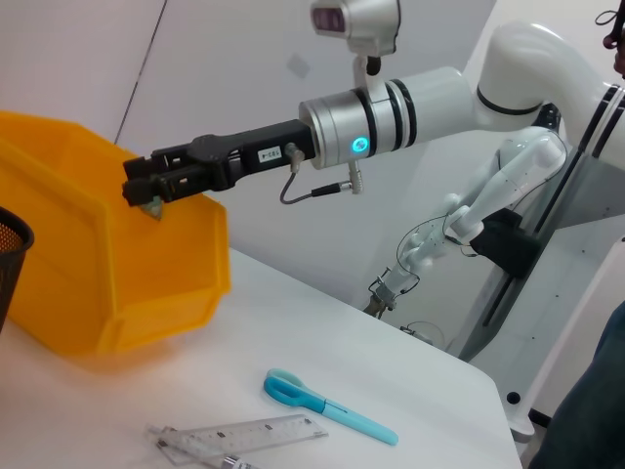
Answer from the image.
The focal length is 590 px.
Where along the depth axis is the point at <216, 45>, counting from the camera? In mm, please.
Looks like 810 millimetres.
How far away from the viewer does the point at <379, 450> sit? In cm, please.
Close to 48.8 centimetres.
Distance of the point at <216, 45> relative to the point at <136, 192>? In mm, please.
Looks like 401 millimetres.
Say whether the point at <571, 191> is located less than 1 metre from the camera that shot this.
no
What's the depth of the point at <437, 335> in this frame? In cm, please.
Approximately 234.5 centimetres.
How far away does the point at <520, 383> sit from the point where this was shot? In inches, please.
Somewhere near 77.6 inches.
